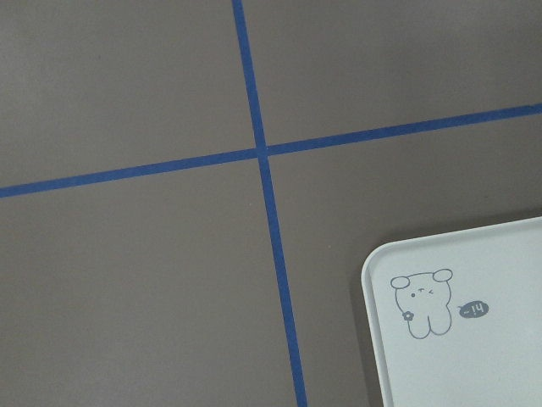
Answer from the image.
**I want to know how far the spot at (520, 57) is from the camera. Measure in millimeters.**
380

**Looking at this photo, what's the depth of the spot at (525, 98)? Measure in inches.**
15.0

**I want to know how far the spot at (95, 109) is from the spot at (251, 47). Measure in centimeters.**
16.5

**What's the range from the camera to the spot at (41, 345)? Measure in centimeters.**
38.5

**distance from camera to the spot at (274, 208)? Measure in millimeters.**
383

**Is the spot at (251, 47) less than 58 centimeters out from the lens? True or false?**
true

